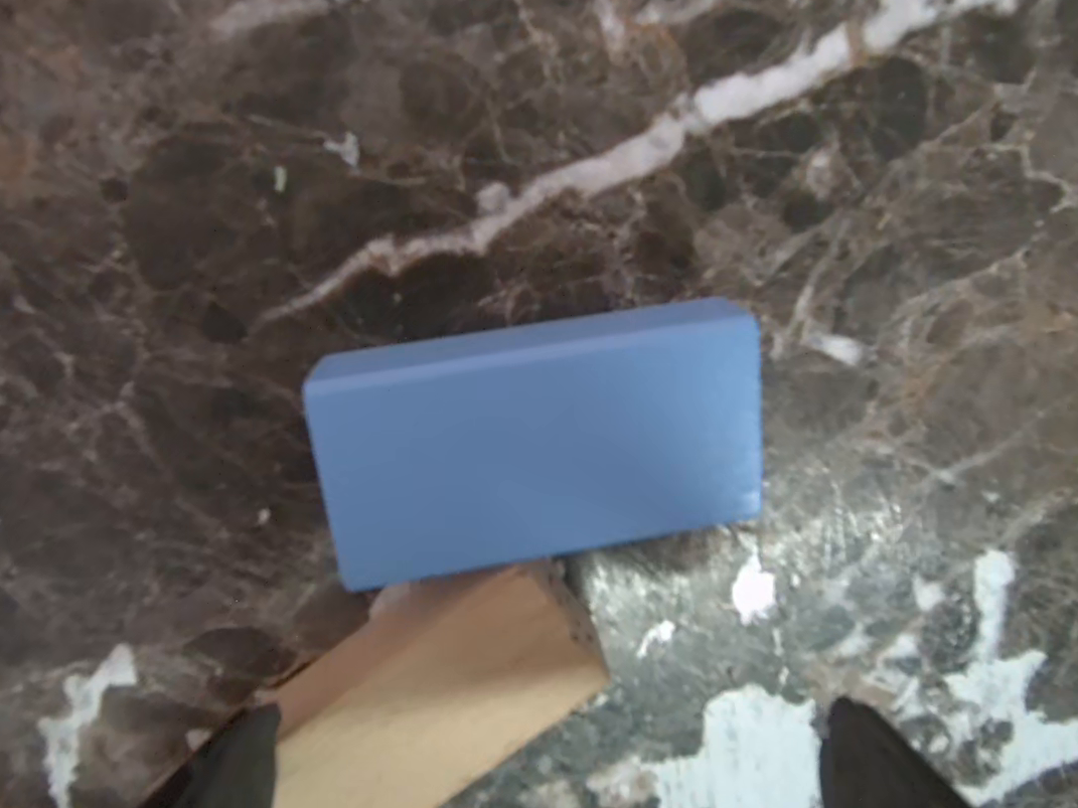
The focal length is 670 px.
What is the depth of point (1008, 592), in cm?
12.5
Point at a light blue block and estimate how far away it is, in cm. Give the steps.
Position in the image: (557, 437)
Edges: (319, 477), (760, 398)
Apparent size = √((760 − 319)² + (477 − 398)²) = 448 px
Physical size ≈ 6.0 cm
Distance = focal length × physical size / apparent size = 670 × 6.0 / 448 = 9.0 cm
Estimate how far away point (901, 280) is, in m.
0.107
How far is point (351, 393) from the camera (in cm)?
8.6
